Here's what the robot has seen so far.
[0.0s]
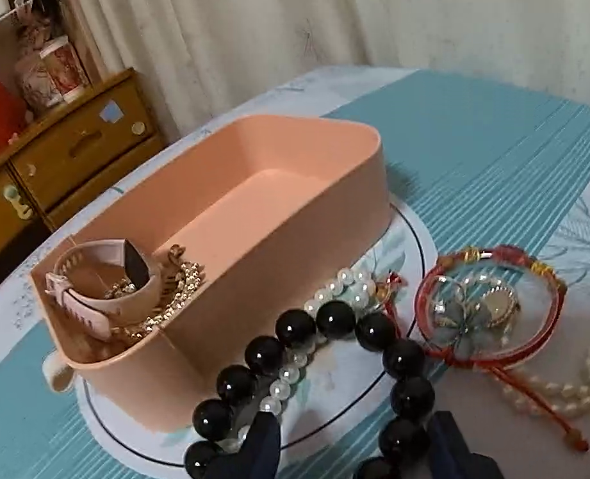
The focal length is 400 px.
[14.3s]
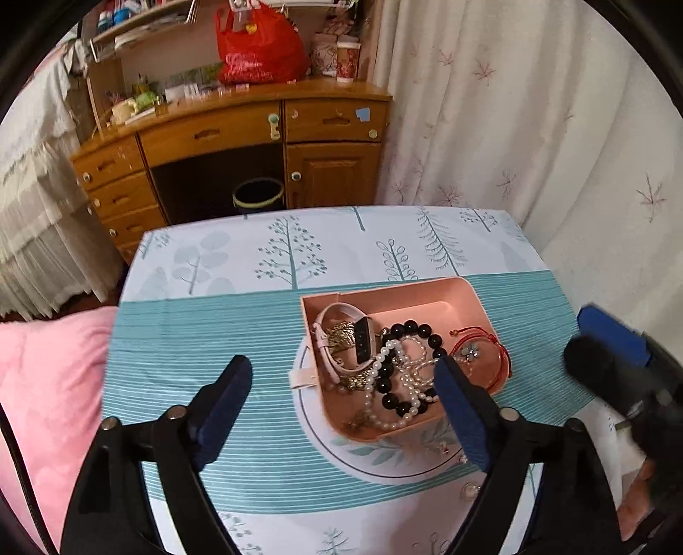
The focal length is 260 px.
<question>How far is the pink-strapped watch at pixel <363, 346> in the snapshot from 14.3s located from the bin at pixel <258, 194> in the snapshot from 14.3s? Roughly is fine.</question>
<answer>109 cm</answer>
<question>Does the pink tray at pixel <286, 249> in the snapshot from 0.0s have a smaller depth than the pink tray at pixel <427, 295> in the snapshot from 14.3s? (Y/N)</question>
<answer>Y</answer>
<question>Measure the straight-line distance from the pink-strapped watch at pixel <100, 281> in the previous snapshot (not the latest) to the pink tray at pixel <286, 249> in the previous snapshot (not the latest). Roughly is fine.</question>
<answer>14 cm</answer>
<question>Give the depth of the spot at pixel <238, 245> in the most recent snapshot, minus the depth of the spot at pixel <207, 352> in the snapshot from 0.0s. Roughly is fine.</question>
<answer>19 cm</answer>
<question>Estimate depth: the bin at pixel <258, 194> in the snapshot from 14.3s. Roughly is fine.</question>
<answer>112 cm</answer>
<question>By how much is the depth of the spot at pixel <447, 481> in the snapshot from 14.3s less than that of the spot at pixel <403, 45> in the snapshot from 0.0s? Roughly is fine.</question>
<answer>24 cm</answer>
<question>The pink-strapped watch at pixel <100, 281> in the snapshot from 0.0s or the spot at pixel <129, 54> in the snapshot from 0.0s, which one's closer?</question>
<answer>The pink-strapped watch at pixel <100, 281> in the snapshot from 0.0s</answer>
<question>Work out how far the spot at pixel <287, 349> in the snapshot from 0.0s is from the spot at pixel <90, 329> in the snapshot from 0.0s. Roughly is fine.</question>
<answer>9 cm</answer>
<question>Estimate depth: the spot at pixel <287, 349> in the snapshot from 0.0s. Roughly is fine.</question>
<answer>15 cm</answer>
